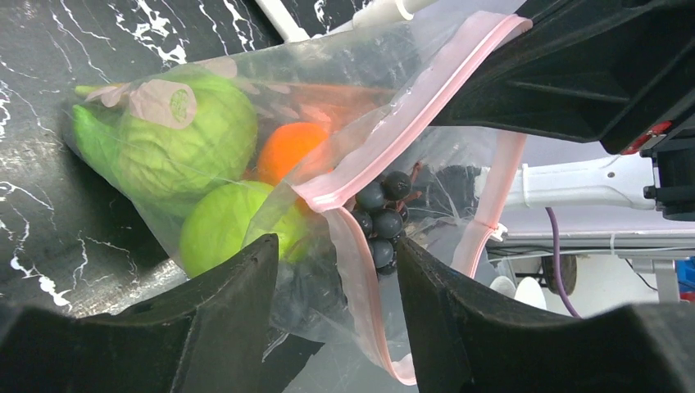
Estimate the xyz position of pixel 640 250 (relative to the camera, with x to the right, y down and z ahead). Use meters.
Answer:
(0.572, 0.096, 0.668)

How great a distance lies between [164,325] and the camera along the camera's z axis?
0.182 feet

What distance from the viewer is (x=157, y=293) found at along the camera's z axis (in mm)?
338

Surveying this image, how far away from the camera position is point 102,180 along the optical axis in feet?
1.032

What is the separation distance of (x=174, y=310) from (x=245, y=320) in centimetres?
3.3

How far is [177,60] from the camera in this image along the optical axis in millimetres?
371

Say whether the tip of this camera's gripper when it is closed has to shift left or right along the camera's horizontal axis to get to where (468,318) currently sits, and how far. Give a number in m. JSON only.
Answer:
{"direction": "right", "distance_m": 0.027}

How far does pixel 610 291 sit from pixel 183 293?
7.458ft

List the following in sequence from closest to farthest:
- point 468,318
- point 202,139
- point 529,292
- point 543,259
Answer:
point 468,318, point 202,139, point 529,292, point 543,259

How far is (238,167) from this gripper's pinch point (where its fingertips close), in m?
0.107

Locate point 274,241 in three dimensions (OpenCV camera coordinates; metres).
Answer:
(-0.027, 0.017, 0.141)

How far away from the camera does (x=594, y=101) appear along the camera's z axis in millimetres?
151

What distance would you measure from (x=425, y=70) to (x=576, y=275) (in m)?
2.188

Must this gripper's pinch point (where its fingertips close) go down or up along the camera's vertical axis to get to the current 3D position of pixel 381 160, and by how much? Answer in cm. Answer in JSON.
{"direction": "up", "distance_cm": 3.1}

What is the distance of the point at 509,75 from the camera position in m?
0.138

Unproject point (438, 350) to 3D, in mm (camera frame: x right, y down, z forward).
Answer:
(23, 36, 85)

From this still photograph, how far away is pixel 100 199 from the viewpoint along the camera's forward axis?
0.312m

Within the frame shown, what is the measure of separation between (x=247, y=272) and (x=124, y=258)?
279mm

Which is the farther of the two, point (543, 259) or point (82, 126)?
point (543, 259)

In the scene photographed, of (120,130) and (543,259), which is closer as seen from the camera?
(120,130)

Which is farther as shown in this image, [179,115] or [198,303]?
[179,115]

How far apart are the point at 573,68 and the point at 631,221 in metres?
0.723

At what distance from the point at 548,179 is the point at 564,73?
351mm

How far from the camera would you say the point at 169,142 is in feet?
0.725

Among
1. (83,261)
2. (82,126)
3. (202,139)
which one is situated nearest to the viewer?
(202,139)

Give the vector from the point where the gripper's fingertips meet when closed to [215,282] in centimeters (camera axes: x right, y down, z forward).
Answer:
(-3.0, 0.4, -5.8)

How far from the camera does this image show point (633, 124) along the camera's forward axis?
14.2 cm
